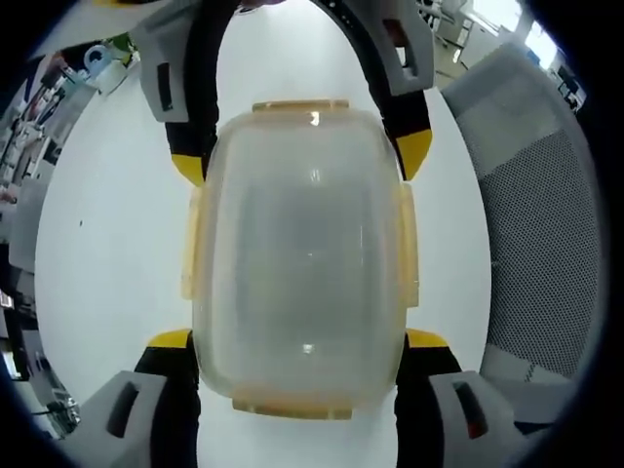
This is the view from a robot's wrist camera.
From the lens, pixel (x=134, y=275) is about 172 millimetres away.
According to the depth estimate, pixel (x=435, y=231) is 161 millimetres from the camera.
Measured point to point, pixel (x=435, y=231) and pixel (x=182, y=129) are 202 millimetres apart.
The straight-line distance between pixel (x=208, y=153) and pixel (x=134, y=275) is 183 millimetres.
